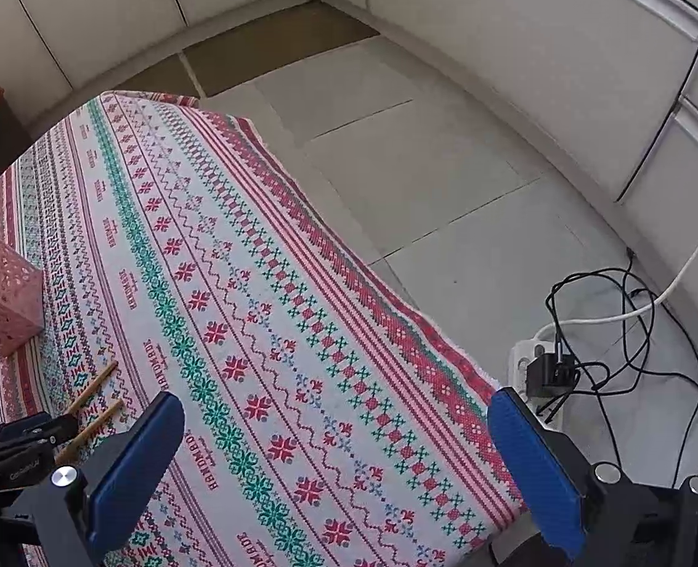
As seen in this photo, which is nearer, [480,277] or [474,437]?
[474,437]

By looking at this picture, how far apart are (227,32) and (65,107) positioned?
1.876 ft

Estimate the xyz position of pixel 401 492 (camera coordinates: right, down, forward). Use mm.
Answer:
(29, 110, 179)

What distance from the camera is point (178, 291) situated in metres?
0.25

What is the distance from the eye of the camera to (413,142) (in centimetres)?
65.0

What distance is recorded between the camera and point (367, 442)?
193 mm

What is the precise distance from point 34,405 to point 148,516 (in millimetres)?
145

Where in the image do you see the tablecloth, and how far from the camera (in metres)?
(281,314), 0.233 metres

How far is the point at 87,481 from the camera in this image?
6.2 cm

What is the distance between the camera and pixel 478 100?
0.69 meters

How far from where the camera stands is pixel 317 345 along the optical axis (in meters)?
0.22

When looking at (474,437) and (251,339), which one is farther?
(251,339)

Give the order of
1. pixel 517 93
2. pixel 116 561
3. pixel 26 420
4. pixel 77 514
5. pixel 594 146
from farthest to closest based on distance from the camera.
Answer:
pixel 517 93, pixel 594 146, pixel 26 420, pixel 116 561, pixel 77 514

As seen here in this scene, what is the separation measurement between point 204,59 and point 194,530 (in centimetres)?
113.0

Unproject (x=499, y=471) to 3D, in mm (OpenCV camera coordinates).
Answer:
(84, 104, 180)

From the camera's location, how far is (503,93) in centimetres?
56.8

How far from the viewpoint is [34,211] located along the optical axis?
1.052ft

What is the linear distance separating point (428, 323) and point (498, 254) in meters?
0.33

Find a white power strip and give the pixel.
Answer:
(530, 352)
